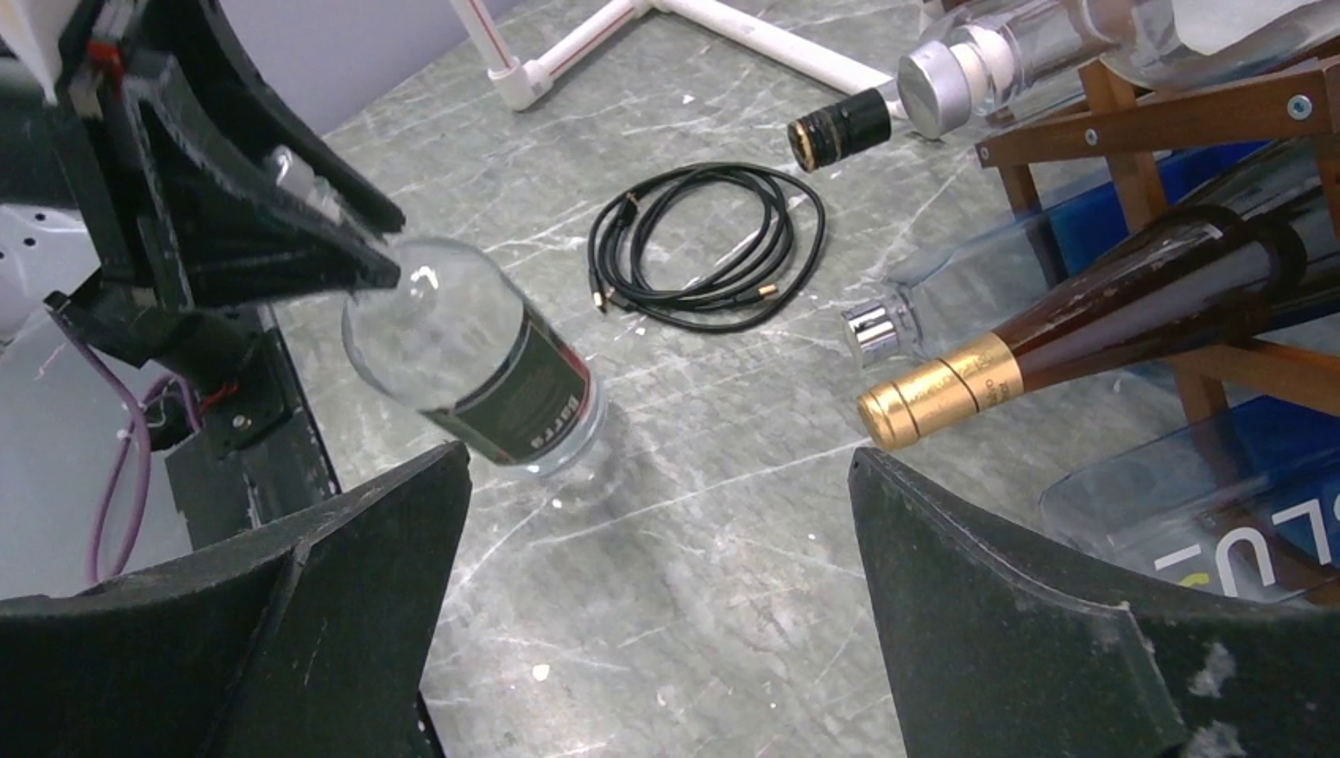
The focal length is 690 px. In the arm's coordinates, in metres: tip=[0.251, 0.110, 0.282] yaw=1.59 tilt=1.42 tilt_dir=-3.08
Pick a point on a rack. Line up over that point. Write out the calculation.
Rack: pixel (1282, 106)
Spot straight below the gripper: (804, 662)
Offset right in the picture ≈ 0.188 m
Offset up in the picture ≈ 0.125 m
Picture right, in the arm's axes = (cos(yaw), sin(yaw)) = (cos(1.59), sin(1.59)) = (-0.019, 1.000)
Picture up, in the arm's axes = (-sin(yaw), cos(yaw)) = (-1.000, -0.019)
Move = offset right × picture right + offset up × picture up = 0.188 × (-0.019, 1.000) + 0.125 × (-1.000, -0.019) = (-0.129, 0.186) m
New position = tip + move = (0.251, 0.110) + (-0.129, 0.186) = (0.122, 0.296) m
Distance to move = √((-0.129)² + 0.186²) = 0.226 m
Lined up to begin with (within 0.02 m)? 0.226 ≥ 0.02, so no
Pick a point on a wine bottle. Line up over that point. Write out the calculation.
Wine bottle: pixel (454, 346)
Spot straight below the gripper: (804, 662)
Offset right in the picture ≈ -0.139 m
Offset up in the picture ≈ 0.123 m
Picture right, in the arm's axes = (cos(yaw), sin(yaw)) = (cos(1.59), sin(1.59)) = (-0.019, 1.000)
Picture up, in the arm's axes = (-sin(yaw), cos(yaw)) = (-1.000, -0.019)
Move = offset right × picture right + offset up × picture up = -0.139 × (-0.019, 1.000) + 0.123 × (-1.000, -0.019) = (-0.120, -0.141) m
New position = tip + move = (0.251, 0.110) + (-0.120, -0.141) = (0.131, -0.031) m
Distance to move = √((-0.120)² + (-0.141)²) = 0.185 m
Lined up to begin with (within 0.02 m)? 0.185 ≥ 0.02, so no
